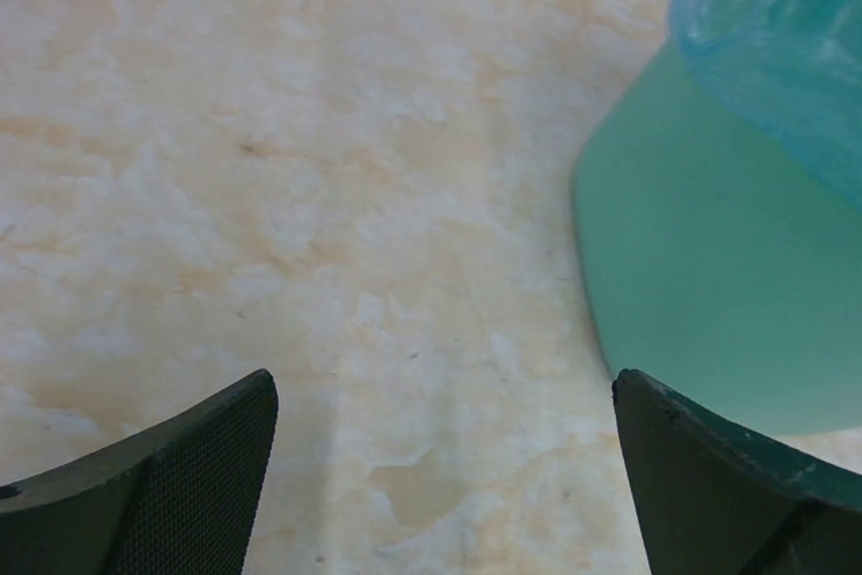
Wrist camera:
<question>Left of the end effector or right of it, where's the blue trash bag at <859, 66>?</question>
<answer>right</answer>
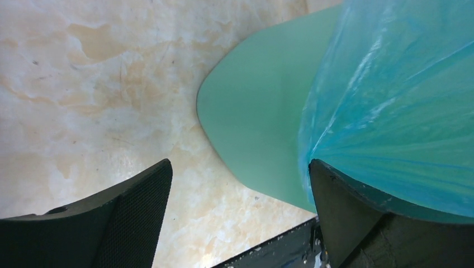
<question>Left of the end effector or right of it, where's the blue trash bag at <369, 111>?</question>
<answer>right</answer>
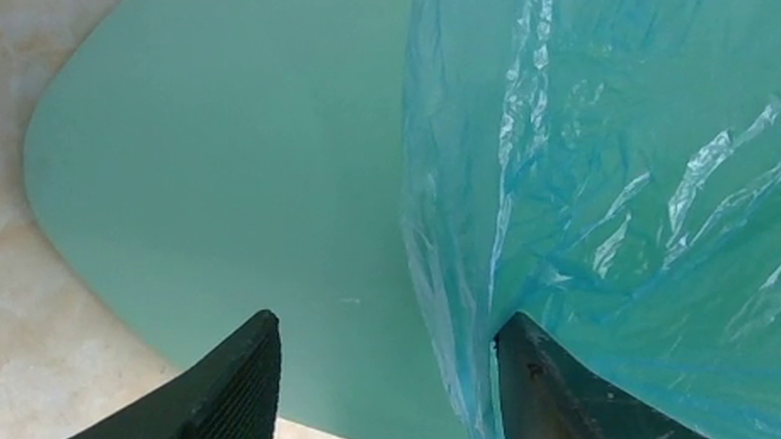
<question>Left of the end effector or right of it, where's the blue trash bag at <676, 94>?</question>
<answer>right</answer>
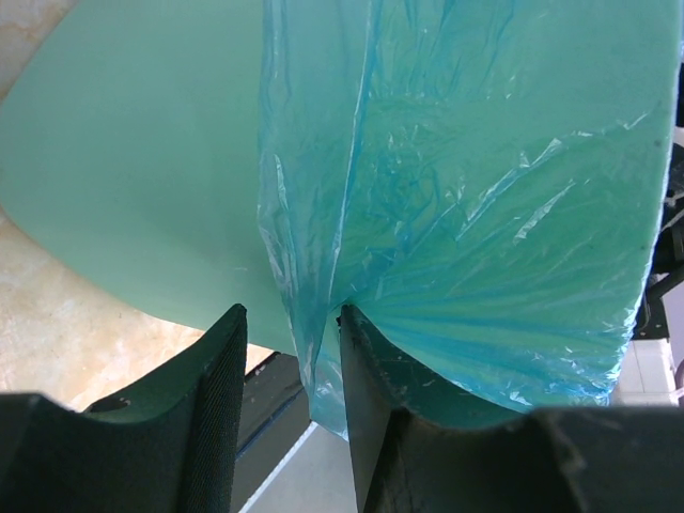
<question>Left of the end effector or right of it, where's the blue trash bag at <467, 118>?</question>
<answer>right</answer>
